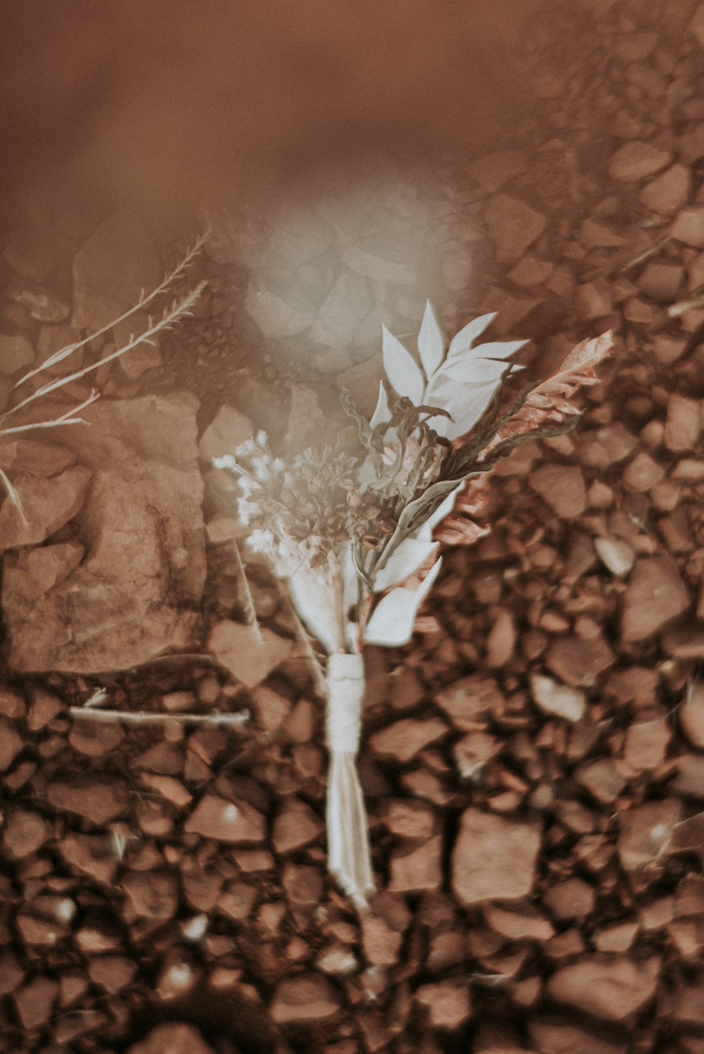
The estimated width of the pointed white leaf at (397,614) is 1 cm.
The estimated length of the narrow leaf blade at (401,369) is 2 cm.
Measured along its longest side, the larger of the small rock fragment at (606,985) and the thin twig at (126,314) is the thin twig.
